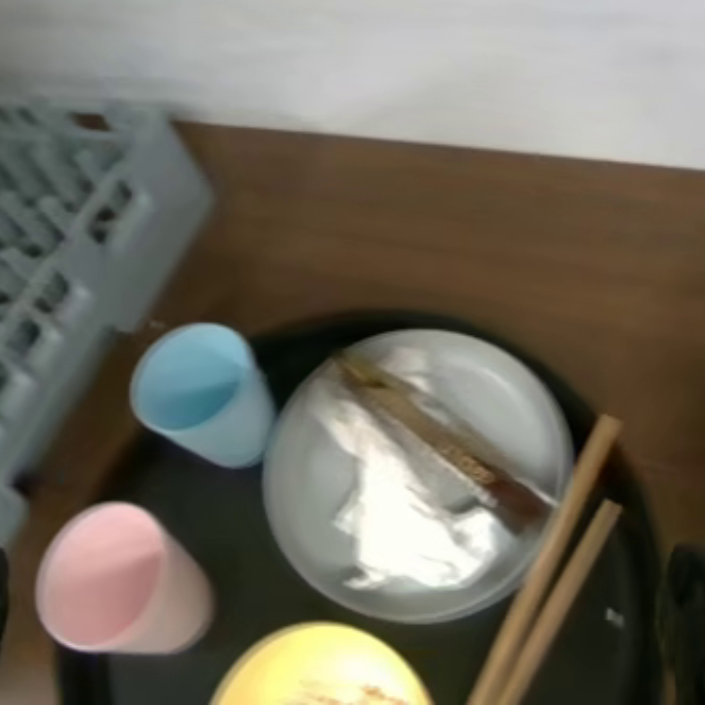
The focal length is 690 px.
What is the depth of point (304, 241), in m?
0.586
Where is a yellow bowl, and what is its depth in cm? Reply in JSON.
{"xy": [319, 663], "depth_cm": 36.7}
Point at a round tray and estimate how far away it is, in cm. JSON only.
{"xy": [204, 500], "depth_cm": 47.2}
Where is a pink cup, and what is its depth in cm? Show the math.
Position in the image: (126, 595)
Edge pixels: (39, 578), (204, 578)
Apparent span = 204 - 39 = 165 px
Real span ≈ 9.1 cm
Distance from the camera = focal length × real span / apparent span = 690 × 9.1 / 165 = 38.1 cm
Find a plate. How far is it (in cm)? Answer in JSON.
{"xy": [493, 393], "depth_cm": 44.4}
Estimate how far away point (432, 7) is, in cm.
49.5
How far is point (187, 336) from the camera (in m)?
0.445
